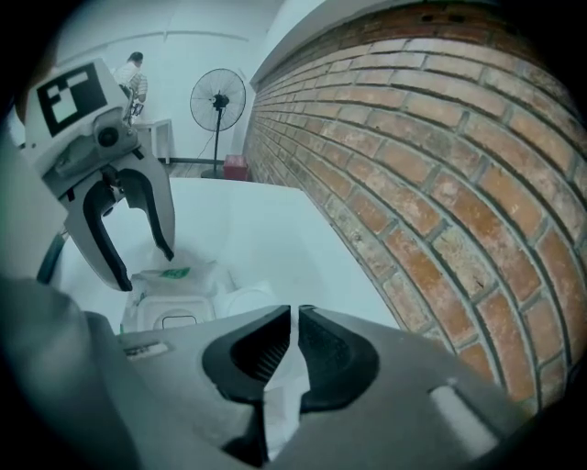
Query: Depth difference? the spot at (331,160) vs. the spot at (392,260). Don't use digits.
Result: thirteen centimetres
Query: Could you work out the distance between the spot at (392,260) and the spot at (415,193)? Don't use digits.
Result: thirteen centimetres
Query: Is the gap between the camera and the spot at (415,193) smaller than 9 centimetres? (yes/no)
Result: no
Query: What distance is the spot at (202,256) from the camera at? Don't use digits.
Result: nineteen centimetres
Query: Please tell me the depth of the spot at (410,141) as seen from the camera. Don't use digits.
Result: eighteen centimetres
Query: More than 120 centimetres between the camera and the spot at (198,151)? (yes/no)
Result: yes
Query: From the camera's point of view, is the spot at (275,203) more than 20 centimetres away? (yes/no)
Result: yes
